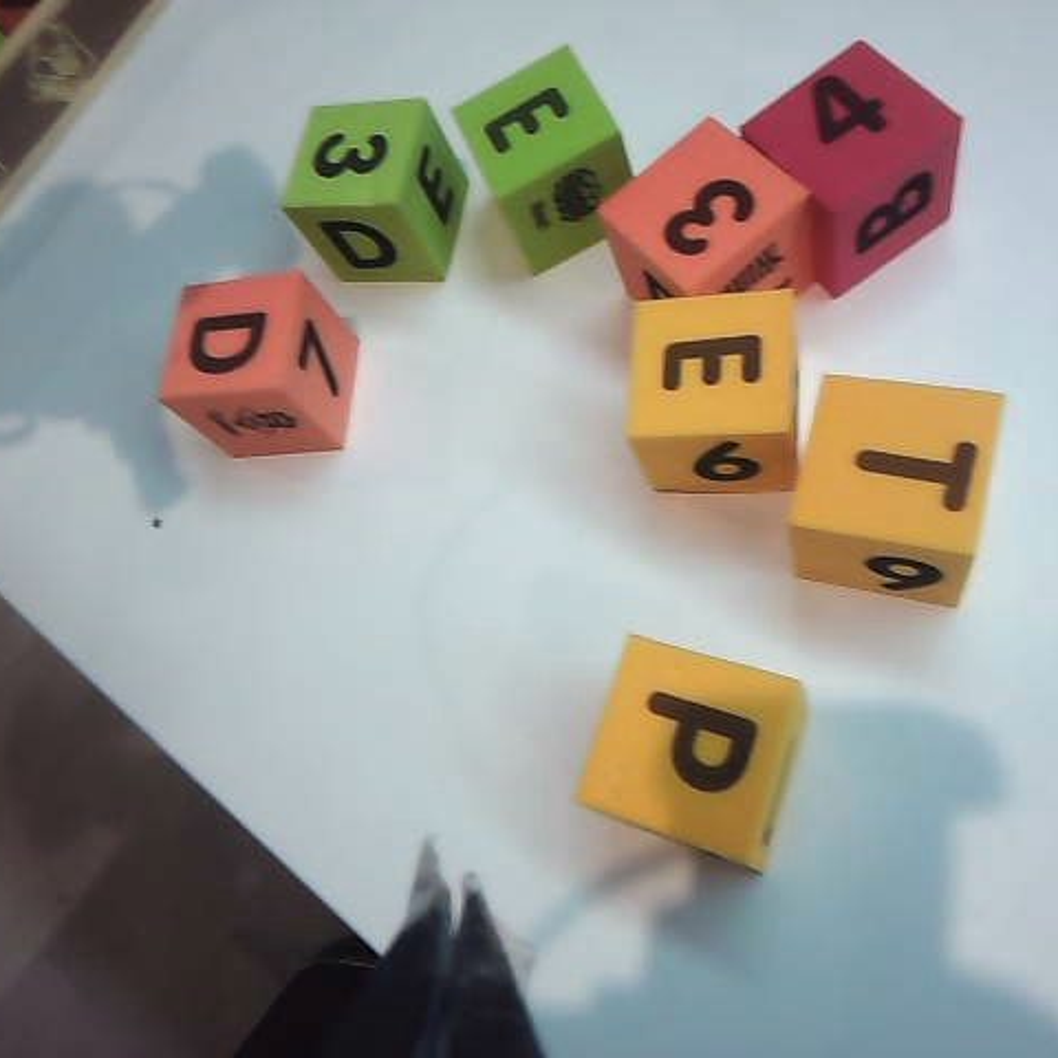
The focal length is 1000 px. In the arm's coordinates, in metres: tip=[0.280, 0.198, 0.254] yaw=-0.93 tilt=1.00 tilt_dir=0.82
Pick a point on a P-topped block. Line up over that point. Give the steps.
P-topped block: pixel (697, 737)
Going straight down, the gripper lands at: (726, 964)
Error right in the image ≈ 0.001 m
Error up in the image ≈ 0.055 m
Image right, in the arm's axes = (cos(yaw), sin(yaw)) = (cos(-0.93), sin(-0.93)) = (0.598, -0.802)
Image up, in the arm's axes = (-sin(yaw), cos(yaw)) = (0.802, 0.598)
Move = error right * image right + error up * image up = 0.001 * (0.598, -0.802) + 0.055 * (0.802, 0.598) = (0.045, 0.032) m
Target = tip + move = (0.280, 0.198) + (0.045, 0.032) = (0.325, 0.230) m
Distance to move = sqrt(0.045^2 + 0.032^2) = 0.055 m
Lined up before moving (within 0.02 m)? 0.055 >= 0.02, so no
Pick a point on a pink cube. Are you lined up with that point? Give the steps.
Pink cube: pixel (858, 133)
Going straight down, the gripper lands at: (726, 964)
Error right in the image ≈ 0.062 m
Error up in the image ≈ 0.251 m
Image right, in the arm's axes = (cos(yaw), sin(yaw)) = (cos(-0.93), sin(-0.93)) = (0.598, -0.802)
Image up, in the arm's axes = (-sin(yaw), cos(yaw)) = (0.802, 0.598)
Move = error right * image right + error up * image up = 0.062 * (0.598, -0.802) + 0.251 * (0.802, 0.598) = (0.238, 0.100) m
Target = tip + move = (0.280, 0.198) + (0.238, 0.100) = (0.518, 0.298) m
Distance to move = sqrt(0.238^2 + 0.100^2) = 0.258 m
Lined up (within 0.02 m)? 0.258 >= 0.02, so no
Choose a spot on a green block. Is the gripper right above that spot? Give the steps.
Green block: pixel (380, 181)
Going straight down, the gripper lands at: (726, 964)
Error right in the image ≈ -0.110 m
Error up in the image ≈ 0.268 m
Image right, in the arm's axes = (cos(yaw), sin(yaw)) = (cos(-0.93), sin(-0.93)) = (0.598, -0.802)
Image up, in the arm's axes = (-sin(yaw), cos(yaw)) = (0.802, 0.598)
Move = error right * image right + error up * image up = -0.110 * (0.598, -0.802) + 0.268 * (0.802, 0.598) = (0.149, 0.248) m
Target = tip + move = (0.280, 0.198) + (0.149, 0.248) = (0.429, 0.446) m
Distance to move = sqrt(0.149^2 + 0.248^2) = 0.289 m
Lined up (within 0.02 m)? 0.289 >= 0.02, so no
